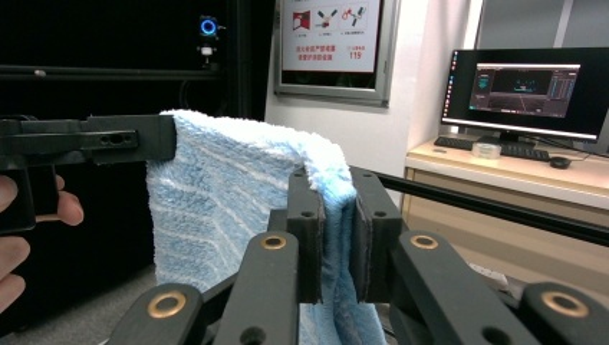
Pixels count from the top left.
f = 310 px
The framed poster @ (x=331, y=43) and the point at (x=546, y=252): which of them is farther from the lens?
The framed poster @ (x=331, y=43).
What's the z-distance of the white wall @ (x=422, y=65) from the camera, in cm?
Approx. 123.9 cm.
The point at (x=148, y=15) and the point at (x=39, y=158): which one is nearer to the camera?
The point at (x=39, y=158).
